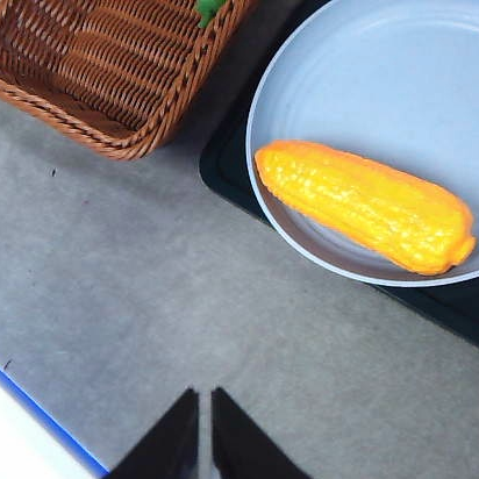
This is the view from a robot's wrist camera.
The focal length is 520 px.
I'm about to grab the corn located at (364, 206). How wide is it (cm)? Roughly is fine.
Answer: 5 cm
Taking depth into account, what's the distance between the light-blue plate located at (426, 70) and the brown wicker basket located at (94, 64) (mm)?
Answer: 252 mm
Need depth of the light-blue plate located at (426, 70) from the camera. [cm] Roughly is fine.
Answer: 33 cm
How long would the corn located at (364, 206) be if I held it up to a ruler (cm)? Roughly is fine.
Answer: 14 cm
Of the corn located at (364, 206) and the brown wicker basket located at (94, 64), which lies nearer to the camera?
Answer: The corn
